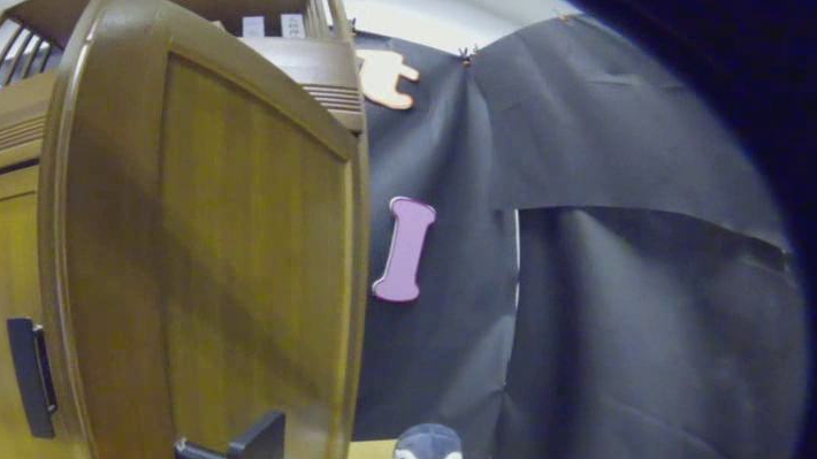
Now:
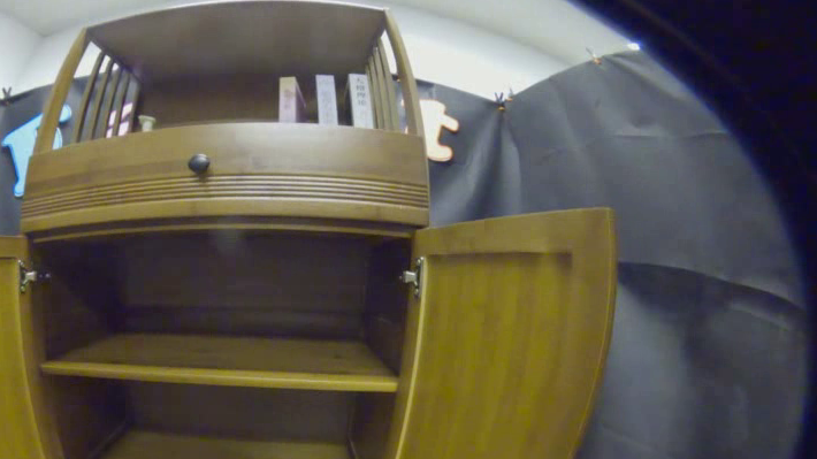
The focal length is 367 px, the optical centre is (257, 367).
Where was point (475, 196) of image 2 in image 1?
[441, 144]
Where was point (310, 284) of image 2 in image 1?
hidden
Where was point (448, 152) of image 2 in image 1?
[407, 100]
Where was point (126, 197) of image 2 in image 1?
out of view
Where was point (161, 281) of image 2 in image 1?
hidden
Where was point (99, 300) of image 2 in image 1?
hidden
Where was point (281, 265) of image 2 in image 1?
hidden
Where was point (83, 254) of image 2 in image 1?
out of view
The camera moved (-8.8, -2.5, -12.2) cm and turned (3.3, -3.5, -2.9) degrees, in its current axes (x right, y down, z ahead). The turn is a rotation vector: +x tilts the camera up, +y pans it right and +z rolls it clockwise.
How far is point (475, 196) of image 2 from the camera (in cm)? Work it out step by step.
Match in image 1: (441, 144)
Lens distortion: too large to triangulate
Estimated depth ≈ 86.6 cm
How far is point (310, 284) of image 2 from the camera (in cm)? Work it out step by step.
Match in image 1: hidden, so can't triangulate
Estimated depth ≈ 76.6 cm
